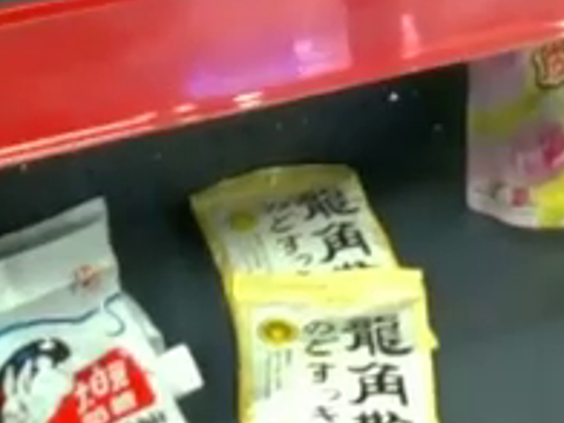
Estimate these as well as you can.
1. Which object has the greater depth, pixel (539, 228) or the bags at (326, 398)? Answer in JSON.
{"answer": "pixel (539, 228)"}
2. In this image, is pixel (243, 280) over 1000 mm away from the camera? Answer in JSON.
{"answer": false}
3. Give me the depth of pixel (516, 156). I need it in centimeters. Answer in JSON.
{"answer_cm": 71.2}
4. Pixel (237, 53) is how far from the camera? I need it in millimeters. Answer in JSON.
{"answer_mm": 259}
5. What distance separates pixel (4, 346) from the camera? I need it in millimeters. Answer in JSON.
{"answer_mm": 590}
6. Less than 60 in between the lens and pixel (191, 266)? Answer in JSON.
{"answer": true}
